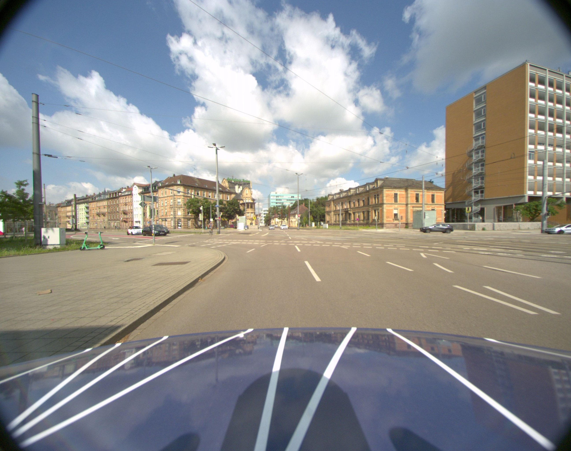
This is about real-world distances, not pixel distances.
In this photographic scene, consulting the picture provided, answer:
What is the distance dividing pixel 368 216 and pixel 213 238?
49126mm

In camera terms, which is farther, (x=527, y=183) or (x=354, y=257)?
(x=527, y=183)

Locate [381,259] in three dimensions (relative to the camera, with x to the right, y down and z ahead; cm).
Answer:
(428, 142, 902)

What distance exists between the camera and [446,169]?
63.6m

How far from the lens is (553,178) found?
49412mm

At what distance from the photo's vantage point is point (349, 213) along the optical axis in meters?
70.0

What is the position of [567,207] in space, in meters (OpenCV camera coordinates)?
(60.62, -4.43, 43.22)

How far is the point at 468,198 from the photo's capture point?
190 feet

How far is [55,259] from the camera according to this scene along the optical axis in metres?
10.0

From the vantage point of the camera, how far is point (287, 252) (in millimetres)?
11727

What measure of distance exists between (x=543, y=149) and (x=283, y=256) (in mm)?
75674

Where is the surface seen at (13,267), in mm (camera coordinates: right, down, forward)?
(-11005, 1616, 8085)

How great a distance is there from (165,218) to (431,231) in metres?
77.3

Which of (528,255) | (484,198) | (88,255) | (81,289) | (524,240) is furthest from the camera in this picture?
(484,198)

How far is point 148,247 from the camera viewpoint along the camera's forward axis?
16.2 m

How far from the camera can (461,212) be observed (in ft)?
243

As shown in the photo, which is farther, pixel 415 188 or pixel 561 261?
pixel 415 188

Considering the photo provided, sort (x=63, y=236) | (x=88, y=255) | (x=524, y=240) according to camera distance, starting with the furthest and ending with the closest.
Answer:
(x=524, y=240) → (x=63, y=236) → (x=88, y=255)

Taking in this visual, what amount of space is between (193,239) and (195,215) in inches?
2091

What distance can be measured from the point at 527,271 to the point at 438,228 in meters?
29.5

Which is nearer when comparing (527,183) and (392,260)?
(392,260)

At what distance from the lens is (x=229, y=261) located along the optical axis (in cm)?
938

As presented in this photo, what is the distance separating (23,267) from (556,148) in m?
90.6
